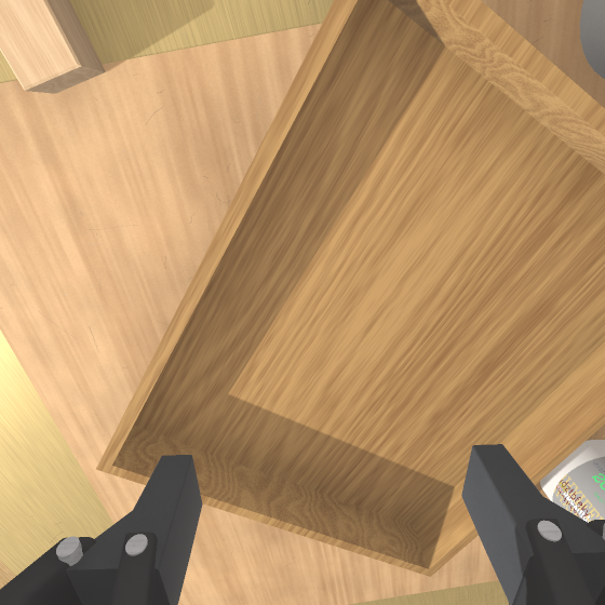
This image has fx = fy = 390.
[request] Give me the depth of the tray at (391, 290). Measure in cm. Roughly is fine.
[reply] around 22 centimetres
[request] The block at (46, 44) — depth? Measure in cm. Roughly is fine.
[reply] around 14 centimetres
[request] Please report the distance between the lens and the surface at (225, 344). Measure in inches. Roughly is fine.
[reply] around 9 inches
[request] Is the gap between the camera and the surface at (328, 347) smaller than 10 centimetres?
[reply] no
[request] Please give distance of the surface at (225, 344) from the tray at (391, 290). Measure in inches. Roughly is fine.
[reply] around 4 inches
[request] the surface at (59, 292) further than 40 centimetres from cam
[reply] no
